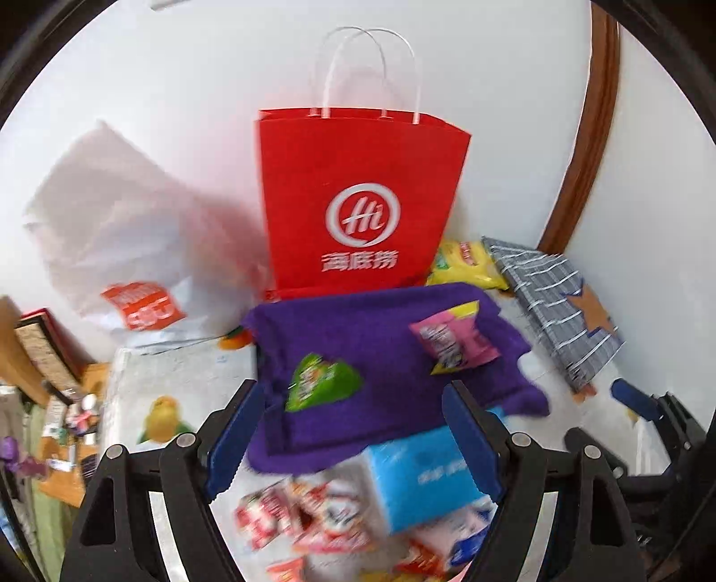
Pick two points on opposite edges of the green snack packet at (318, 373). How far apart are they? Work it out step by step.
Real size ≈ 5.9 cm
Opposite edges: (313, 353), (326, 403)
Size in the image = √((326 - 313)² + (403 - 353)²) = 52 px
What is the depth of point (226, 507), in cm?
21.1
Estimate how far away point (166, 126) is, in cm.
24.1
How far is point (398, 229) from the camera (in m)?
0.327
